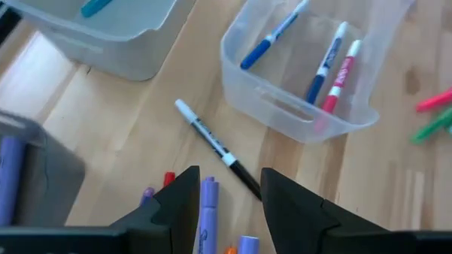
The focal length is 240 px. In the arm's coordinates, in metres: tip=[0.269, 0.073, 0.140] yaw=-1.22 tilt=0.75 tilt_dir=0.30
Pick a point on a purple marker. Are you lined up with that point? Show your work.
Purple marker: at (209, 221)
Spot straight below the gripper: (217, 211)
Gap right in the picture ≈ -0.008 m
Gap up in the picture ≈ -0.009 m
Picture right, in the arm's axes = (cos(yaw), sin(yaw)) = (cos(-1.22), sin(-1.22)) = (0.344, -0.939)
Picture up, in the arm's axes = (-sin(yaw), cos(yaw)) = (0.939, 0.344)
Move = gap right · picture right + gap up · picture up = -0.008 · (0.344, -0.939) + (-0.009) · (0.939, 0.344) = (-0.011, 0.004) m
Target = tip + move = (0.269, 0.073) + (-0.011, 0.004) = (0.258, 0.077) m
Distance to move = √((-0.011)² + 0.004²) = 0.012 m
Lined up (within 0.02 m)? 0.012 < 0.02, so yes
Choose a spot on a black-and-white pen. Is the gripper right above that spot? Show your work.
Black-and-white pen: at (215, 146)
Spot straight below the gripper: (217, 211)
Gap right in the picture ≈ -0.003 m
Gap up in the picture ≈ 0.063 m
Picture right, in the arm's axes = (cos(yaw), sin(yaw)) = (cos(-1.22), sin(-1.22)) = (0.344, -0.939)
Picture up, in the arm's axes = (-sin(yaw), cos(yaw)) = (0.939, 0.344)
Move = gap right · picture right + gap up · picture up = -0.003 · (0.344, -0.939) + 0.063 · (0.939, 0.344) = (0.058, 0.024) m
Target = tip + move = (0.269, 0.073) + (0.058, 0.024) = (0.327, 0.097) m
Distance to move = √(0.058² + 0.024²) = 0.063 m
Lined up (within 0.02 m)? 0.063 ≥ 0.02, so no
